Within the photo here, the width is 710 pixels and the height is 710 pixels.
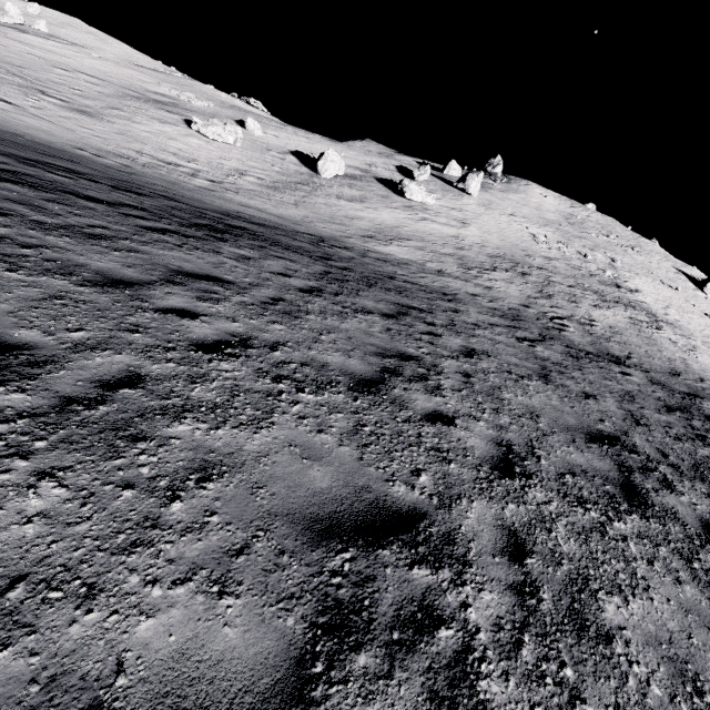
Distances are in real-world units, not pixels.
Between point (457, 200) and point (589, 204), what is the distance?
42329 mm

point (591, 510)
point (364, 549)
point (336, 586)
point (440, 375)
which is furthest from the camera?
point (440, 375)

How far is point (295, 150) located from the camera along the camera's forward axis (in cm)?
3406

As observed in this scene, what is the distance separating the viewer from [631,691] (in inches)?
99.0

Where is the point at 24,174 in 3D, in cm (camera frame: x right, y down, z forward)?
(-851, -465, 916)

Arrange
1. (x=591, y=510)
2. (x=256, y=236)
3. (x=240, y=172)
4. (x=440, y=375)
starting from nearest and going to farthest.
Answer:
(x=591, y=510) → (x=440, y=375) → (x=256, y=236) → (x=240, y=172)

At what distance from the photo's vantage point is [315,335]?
6.30 metres

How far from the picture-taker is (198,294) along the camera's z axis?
6.12 meters

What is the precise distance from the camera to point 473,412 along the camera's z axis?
18.8 ft

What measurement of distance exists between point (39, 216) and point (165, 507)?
736cm

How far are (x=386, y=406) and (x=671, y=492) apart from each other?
16.0 feet

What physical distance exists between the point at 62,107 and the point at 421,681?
106ft

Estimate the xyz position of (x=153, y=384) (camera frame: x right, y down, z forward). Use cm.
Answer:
(-207, 30, 364)

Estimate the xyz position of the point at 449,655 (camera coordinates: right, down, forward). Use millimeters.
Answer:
(615, 1947, 2303)

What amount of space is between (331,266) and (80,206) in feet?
22.1

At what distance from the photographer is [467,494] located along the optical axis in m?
3.82

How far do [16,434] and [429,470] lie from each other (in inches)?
144

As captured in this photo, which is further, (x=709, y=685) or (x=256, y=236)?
(x=256, y=236)

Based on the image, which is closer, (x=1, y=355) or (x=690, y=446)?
(x=1, y=355)

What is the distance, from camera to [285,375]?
4.72m

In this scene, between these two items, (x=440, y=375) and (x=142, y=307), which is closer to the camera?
(x=142, y=307)

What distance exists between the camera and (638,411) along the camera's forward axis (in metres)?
9.02

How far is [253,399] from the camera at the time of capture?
4.00 meters
